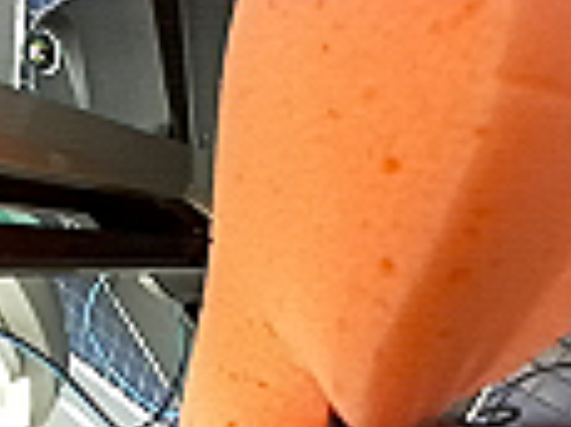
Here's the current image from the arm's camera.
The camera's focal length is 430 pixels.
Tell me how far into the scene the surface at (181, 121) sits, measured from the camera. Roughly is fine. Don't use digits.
Nineteen inches
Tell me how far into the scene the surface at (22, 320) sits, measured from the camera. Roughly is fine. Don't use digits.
Twenty-one inches
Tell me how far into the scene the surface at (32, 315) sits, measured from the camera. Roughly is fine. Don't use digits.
Twenty-one inches
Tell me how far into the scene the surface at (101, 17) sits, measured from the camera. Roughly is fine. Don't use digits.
Twenty inches
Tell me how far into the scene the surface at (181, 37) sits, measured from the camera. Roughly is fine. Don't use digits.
Twenty inches
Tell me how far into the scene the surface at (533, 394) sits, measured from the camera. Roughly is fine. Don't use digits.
Twenty-eight inches
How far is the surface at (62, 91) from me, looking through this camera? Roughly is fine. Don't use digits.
Twenty-two inches
